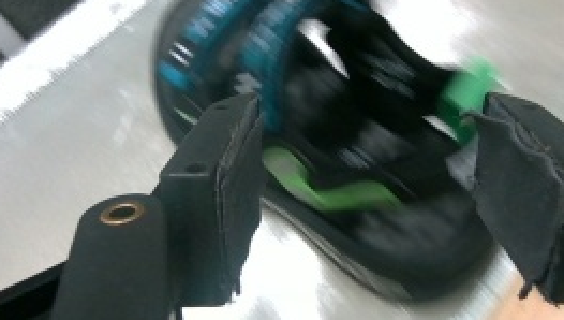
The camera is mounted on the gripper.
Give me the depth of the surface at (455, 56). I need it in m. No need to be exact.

0.23 meters.

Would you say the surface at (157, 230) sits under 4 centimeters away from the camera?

No.

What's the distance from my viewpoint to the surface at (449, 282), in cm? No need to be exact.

17 centimeters.

